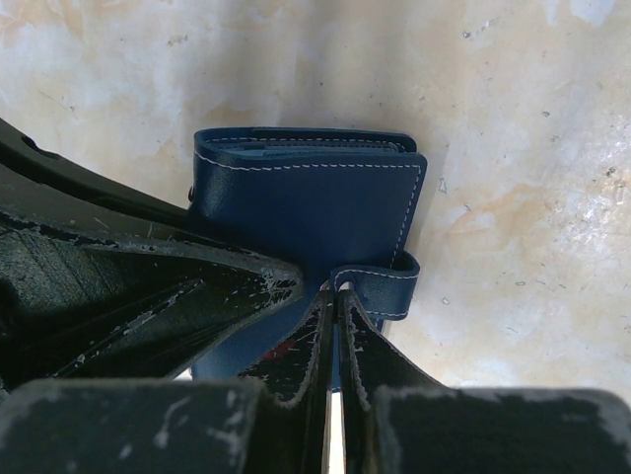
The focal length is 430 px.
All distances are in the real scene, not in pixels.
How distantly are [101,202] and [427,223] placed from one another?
10.7 centimetres

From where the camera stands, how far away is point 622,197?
13.3cm

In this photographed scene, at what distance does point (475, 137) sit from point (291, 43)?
0.07 metres

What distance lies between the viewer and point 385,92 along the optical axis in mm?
147

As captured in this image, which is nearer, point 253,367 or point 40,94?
point 253,367

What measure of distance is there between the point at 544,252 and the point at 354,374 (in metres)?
0.10

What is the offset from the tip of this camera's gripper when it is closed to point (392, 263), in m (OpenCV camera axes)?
(0.020, -0.012, 0.004)

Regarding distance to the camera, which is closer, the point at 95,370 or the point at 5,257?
the point at 5,257

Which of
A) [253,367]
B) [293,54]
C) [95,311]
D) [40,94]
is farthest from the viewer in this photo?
[40,94]

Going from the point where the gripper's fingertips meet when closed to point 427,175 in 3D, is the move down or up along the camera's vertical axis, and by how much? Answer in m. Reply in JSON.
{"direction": "up", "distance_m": 0.044}

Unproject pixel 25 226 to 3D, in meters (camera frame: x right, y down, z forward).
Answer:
(-0.055, -0.002, 0.086)

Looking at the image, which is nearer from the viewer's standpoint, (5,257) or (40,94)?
(5,257)

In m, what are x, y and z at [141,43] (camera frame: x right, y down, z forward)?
(-0.068, -0.075, 0.172)

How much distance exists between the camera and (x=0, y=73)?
0.20 meters

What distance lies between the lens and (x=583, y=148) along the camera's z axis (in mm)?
132

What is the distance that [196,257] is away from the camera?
0.382ft

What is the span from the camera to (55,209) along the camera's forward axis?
0.09m

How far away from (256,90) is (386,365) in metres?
0.12

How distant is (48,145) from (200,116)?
82 millimetres

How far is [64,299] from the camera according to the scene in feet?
0.34

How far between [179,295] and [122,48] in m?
0.11

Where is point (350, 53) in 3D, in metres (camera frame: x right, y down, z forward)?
(0.012, -0.063, 0.147)

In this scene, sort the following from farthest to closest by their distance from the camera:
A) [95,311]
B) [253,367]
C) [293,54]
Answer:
[293,54] > [95,311] > [253,367]

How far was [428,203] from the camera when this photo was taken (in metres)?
0.15

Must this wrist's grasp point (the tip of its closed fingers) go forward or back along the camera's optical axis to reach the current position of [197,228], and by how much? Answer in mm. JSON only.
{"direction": "back", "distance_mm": 24}

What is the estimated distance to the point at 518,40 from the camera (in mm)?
129

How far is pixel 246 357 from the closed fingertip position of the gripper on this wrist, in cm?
4.0
